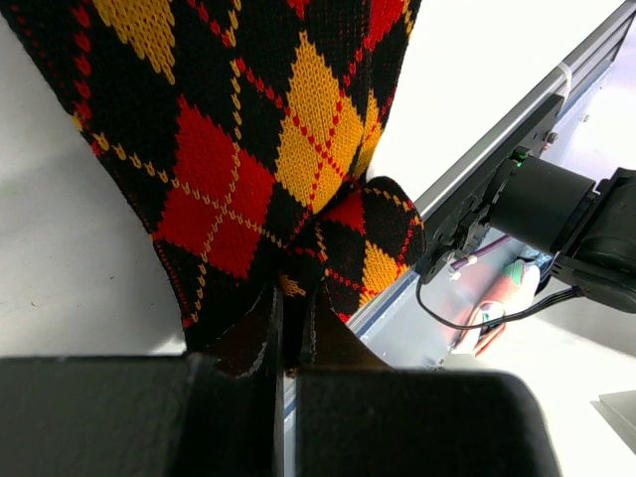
Q1. Who's closer to the camera, the point at <89, 79> or the point at <105, 272>?
A1. Looks like the point at <89, 79>.

Q2. What distance separates the point at <435, 350> from the camera (inches)? Round it.
A2. Around 23 inches.

Q3. Compared to the point at <84, 42>, how much farther from the lens is the point at <154, 191> (inches)? Round it.
A3. Close to 1 inch.

Q4. Can you tell how far the point at <207, 144> is from the camera (inches)? Round it.
A4. Looks like 3 inches.

Q5. In three-dimensional space, how far apart are the point at <435, 350> and the point at <105, 272> (inches)? Round it.
A5. Roughly 22 inches in a straight line.

